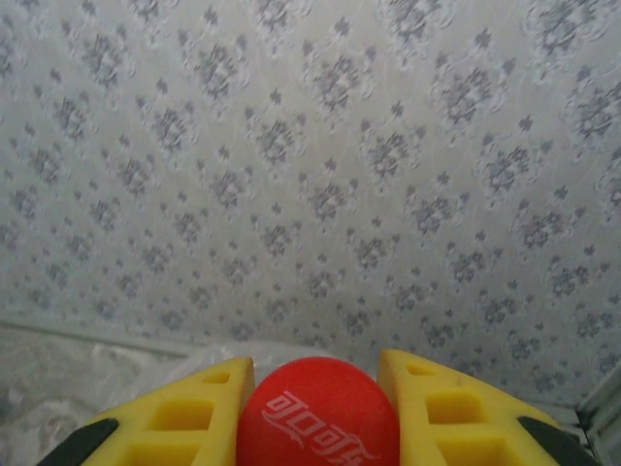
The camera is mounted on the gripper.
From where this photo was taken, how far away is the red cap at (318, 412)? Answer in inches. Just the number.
2.7

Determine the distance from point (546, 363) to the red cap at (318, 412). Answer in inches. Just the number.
23.0

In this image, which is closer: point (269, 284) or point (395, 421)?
point (395, 421)

